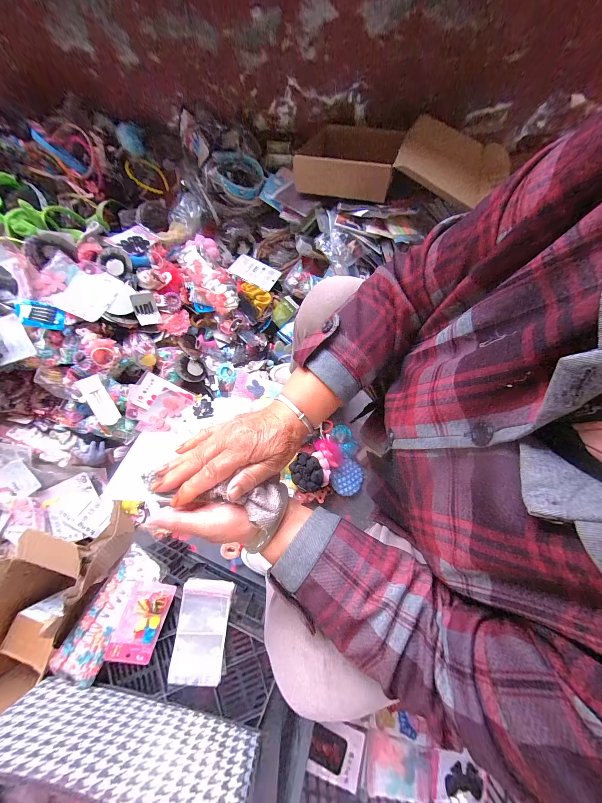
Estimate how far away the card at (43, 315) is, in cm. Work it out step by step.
Edge pixels: (14, 310), (65, 320)
True size ≈ 12.7 cm
Apparent size = sqrt((65 - 14)^2 + (320 - 310)^2) = 52 px
Focal length ≈ 270 px
Distance from the camera = focal length * true size / apparent size = 270 * 12.7 / 52 = 65.9 cm
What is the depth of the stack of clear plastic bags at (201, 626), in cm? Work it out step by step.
Edge pixels: (208, 579), (193, 686)
True size ≈ 21.0 cm
Apparent size = sqrt((208 - 193)^2 + (686 - 579)^2) = 108 px
Distance from the camera = focal length * true size / apparent size = 270 * 21.0 / 108 = 52.5 cm
